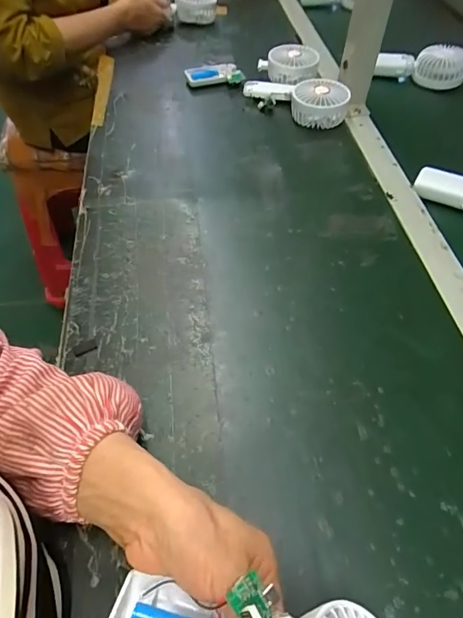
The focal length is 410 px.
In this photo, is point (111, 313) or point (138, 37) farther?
point (138, 37)

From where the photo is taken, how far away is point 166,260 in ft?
1.548

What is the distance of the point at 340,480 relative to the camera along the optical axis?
0.323m

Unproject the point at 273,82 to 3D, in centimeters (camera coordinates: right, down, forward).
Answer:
(7.3, -39.4, 71.0)

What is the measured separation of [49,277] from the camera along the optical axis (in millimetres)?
1236

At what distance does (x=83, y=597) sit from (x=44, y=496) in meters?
0.082

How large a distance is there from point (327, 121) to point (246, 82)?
169 millimetres

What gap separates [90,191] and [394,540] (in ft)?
1.665

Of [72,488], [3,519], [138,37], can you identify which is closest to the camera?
[3,519]

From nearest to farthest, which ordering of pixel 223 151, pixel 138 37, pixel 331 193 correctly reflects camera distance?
pixel 331 193
pixel 223 151
pixel 138 37

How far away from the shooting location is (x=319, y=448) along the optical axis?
338 millimetres

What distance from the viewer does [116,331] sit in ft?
1.351

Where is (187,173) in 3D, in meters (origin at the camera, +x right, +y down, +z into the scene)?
(-0.061, -0.189, 0.571)

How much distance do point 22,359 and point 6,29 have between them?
658 millimetres

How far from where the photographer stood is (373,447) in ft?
1.114

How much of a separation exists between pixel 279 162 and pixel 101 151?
10.31 inches

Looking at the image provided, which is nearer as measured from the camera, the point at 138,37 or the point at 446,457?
the point at 446,457

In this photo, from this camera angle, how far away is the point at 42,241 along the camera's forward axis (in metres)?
1.153

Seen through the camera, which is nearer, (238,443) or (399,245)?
(238,443)

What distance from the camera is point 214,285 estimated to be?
1.468ft

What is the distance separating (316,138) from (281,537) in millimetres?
553

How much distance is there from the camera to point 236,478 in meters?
0.327

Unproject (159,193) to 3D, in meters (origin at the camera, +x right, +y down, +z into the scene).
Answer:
(-0.096, -0.153, 0.543)
